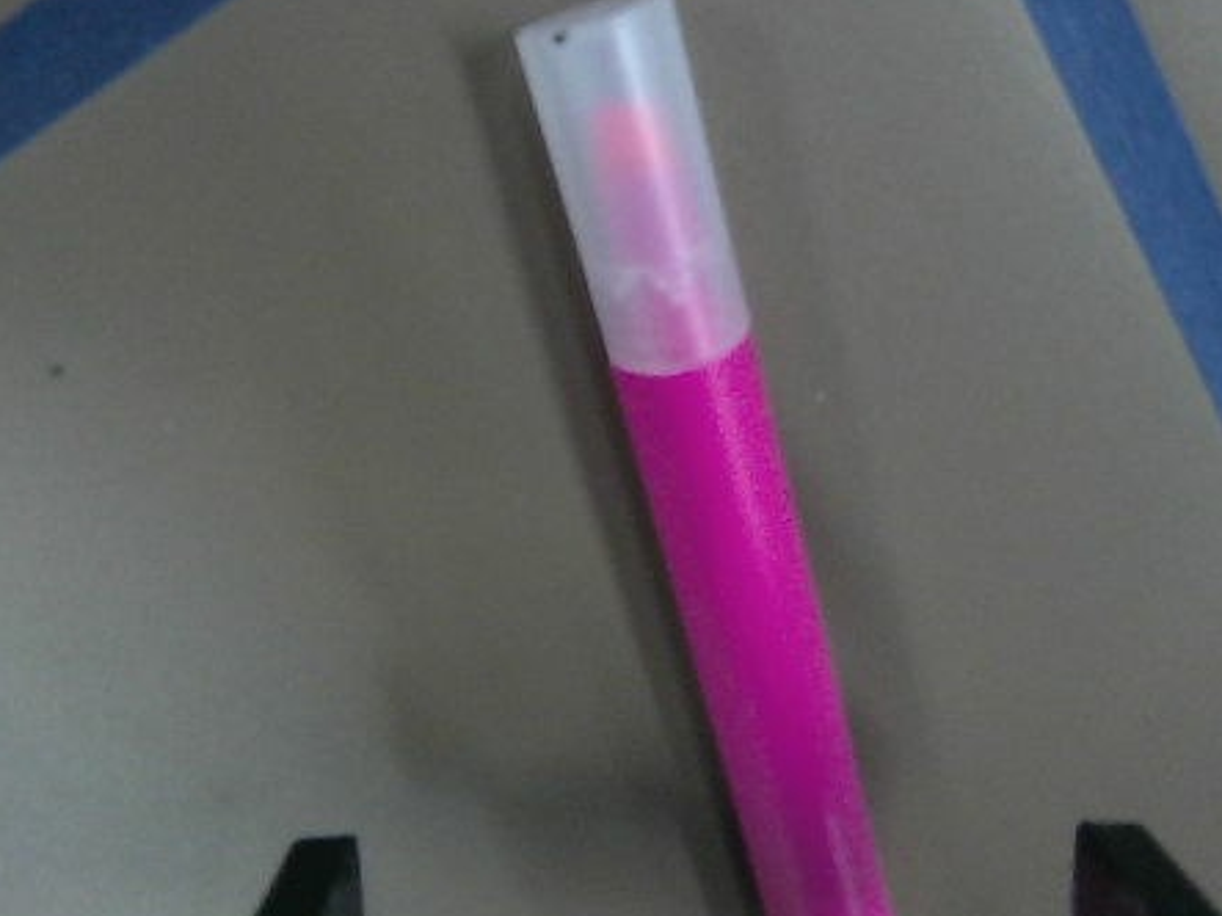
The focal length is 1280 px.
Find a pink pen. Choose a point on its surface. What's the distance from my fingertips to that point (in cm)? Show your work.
Where the fingertips would meet: at (709, 867), depth ≈ 16.0 cm
Pink pen: at (605, 67), depth ≈ 12.2 cm
Ahead = object depth - fingertip depth = 12.2 - 16.0 = -3.8 cm
Right of the fingertips ≈ -1.3 cm
Down from the fingertips ≈ -9.0 cm
Distance = √(ahead² + right² + down²) = √((-3.8)² + (-1.3)² + (-9.0)²) = 9.9 cm
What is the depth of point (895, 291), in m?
0.14
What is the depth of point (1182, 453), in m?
0.15
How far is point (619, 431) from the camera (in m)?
0.14
